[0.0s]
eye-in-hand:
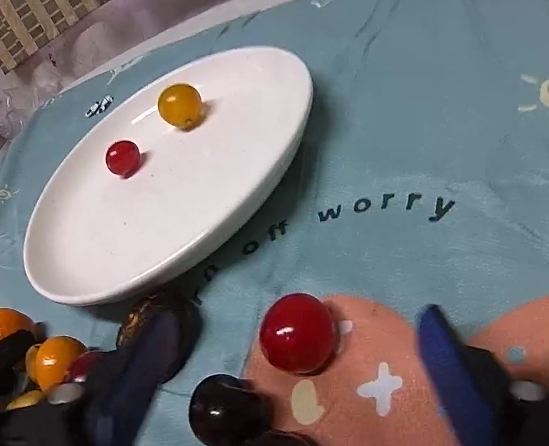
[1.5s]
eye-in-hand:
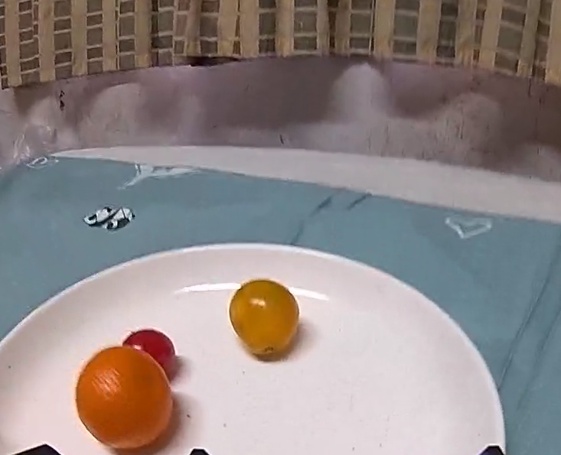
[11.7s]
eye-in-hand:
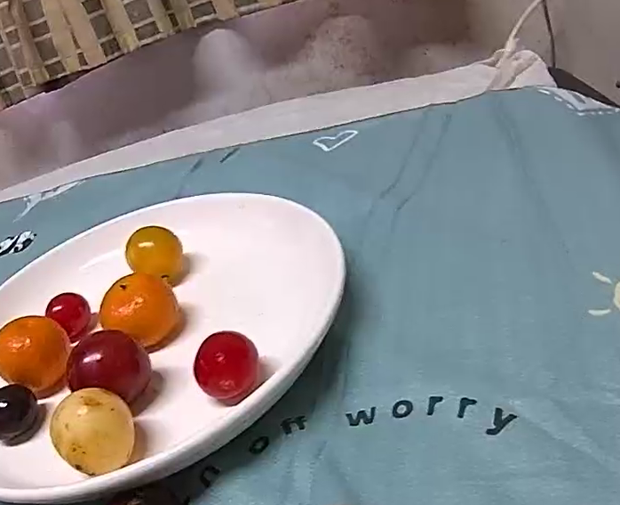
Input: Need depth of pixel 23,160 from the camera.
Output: Roughly 1.157 m
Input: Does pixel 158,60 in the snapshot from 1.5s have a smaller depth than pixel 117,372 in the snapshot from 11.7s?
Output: No
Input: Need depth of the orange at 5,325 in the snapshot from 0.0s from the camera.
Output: Roughly 0.221 m
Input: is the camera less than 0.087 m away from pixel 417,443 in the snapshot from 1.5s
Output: No
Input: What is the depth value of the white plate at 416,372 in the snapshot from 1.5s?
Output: Roughly 0.218 m
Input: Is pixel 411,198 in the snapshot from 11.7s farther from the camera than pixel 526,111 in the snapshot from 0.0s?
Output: Yes
